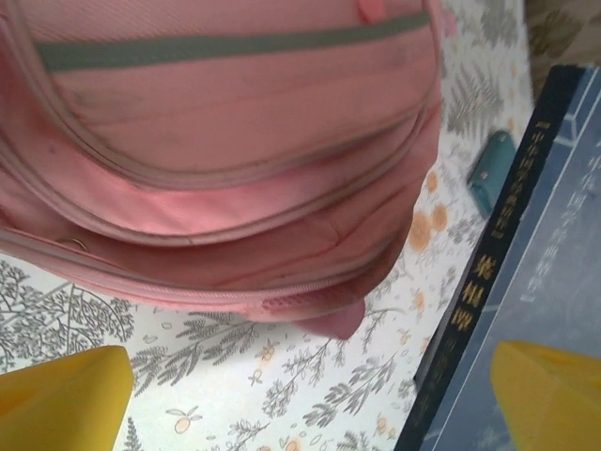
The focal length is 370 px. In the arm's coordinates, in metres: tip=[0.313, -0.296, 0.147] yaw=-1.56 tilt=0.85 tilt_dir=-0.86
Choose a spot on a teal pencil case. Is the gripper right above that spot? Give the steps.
Teal pencil case: at (490, 171)
Spot straight below the gripper: (180, 314)
Error right in the image ≈ 0.373 m
Error up in the image ≈ 0.110 m
Image right, in the arm's axes = (cos(yaw), sin(yaw)) = (cos(-1.56), sin(-1.56)) = (0.011, -1.000)
Image up, in the arm's axes = (-sin(yaw), cos(yaw)) = (1.000, 0.011)
Move = error right · image right + error up · image up = 0.373 · (0.011, -1.000) + 0.110 · (1.000, 0.011) = (0.114, -0.372) m
Goal = tip + move = (0.313, -0.296) + (0.114, -0.372) = (0.427, -0.668) m
Distance to move = √(0.114² + (-0.372)²) = 0.389 m
Lined up (within 0.02 m)? 0.389 ≥ 0.02, so no
